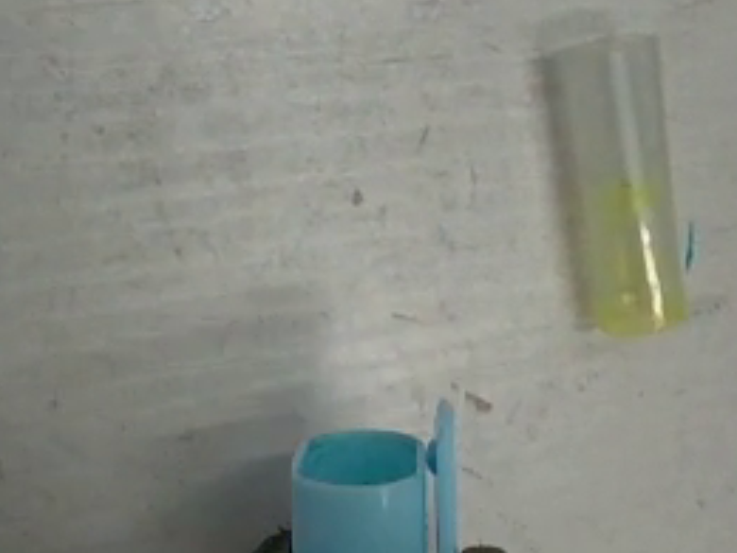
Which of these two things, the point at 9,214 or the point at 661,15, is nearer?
the point at 9,214

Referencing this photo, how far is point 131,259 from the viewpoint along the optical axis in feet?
0.445

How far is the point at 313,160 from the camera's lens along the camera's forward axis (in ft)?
0.464

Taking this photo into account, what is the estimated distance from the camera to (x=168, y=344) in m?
0.139

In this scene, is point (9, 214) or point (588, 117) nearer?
point (9, 214)

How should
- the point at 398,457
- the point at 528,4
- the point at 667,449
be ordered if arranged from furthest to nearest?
the point at 667,449 → the point at 528,4 → the point at 398,457

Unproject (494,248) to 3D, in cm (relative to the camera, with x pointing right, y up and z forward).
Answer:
(1.7, 0.3, 15.2)

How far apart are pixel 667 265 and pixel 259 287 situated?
0.059 m

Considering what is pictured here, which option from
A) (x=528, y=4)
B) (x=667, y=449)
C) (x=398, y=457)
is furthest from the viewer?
(x=667, y=449)

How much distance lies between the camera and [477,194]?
150mm

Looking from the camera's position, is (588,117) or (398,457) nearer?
(398,457)

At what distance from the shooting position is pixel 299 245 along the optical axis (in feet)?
0.468

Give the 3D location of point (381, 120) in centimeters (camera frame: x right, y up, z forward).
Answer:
(0.2, 1.9, 14.4)

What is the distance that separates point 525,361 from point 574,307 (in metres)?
0.010

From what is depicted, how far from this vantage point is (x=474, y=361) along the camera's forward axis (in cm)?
15.4

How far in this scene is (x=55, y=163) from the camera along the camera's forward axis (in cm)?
13.1

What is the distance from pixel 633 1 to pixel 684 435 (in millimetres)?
65

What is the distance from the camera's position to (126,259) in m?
0.135

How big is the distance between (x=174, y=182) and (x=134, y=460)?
1.37 inches

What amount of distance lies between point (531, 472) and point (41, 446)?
0.069 meters

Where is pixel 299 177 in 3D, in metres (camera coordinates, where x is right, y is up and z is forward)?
(-0.008, 0.012, 0.141)

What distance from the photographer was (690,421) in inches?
6.67

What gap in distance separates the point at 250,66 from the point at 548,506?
0.076m
